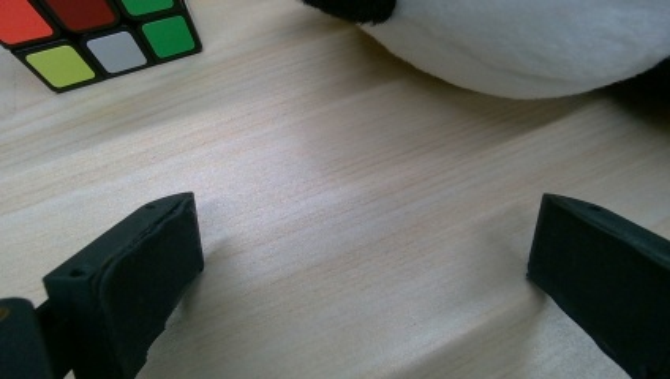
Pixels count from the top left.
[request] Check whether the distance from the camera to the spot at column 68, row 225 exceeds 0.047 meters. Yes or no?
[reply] yes
